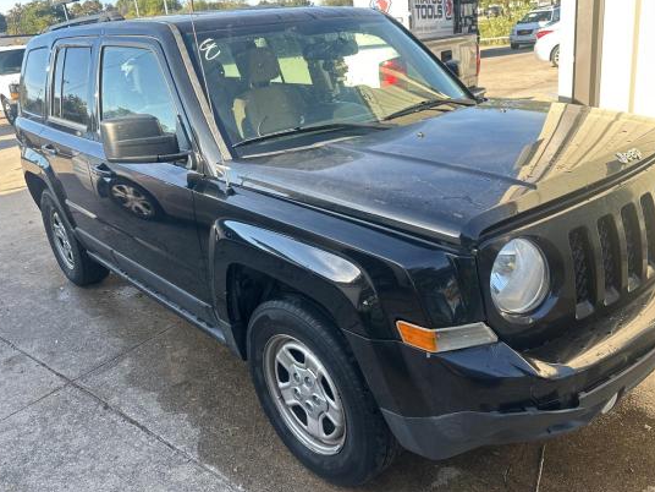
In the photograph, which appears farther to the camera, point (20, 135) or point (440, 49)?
point (440, 49)

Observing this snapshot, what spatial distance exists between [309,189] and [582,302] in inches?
42.4

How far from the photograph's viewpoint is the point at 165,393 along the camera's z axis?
3.62 m

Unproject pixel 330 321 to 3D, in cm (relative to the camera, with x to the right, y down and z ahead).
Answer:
(1, 29, 240)

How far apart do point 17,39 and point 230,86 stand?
750 inches

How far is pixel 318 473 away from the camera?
8.97 feet

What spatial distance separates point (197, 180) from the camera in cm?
293

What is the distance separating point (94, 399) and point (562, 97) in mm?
4722

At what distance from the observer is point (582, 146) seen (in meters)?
2.46

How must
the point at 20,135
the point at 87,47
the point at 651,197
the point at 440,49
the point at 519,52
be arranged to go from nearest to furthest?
the point at 651,197 → the point at 87,47 → the point at 20,135 → the point at 440,49 → the point at 519,52

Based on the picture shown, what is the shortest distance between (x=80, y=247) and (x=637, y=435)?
4092 millimetres

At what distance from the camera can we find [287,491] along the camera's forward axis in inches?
108

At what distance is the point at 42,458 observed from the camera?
318 cm

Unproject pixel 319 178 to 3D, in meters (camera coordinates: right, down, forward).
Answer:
(-0.03, -0.26, 2.45)

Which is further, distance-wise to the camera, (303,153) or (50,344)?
(50,344)

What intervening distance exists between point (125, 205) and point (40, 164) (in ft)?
5.32

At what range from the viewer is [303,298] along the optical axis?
251 centimetres

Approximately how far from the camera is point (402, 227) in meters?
2.06

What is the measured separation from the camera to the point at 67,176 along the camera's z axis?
4.42m

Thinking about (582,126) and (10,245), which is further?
(10,245)

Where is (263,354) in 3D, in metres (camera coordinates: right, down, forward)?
(-0.29, 0.48, 2.82)

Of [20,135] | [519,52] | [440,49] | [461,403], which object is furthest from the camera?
[519,52]

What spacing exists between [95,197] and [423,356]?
9.11 ft
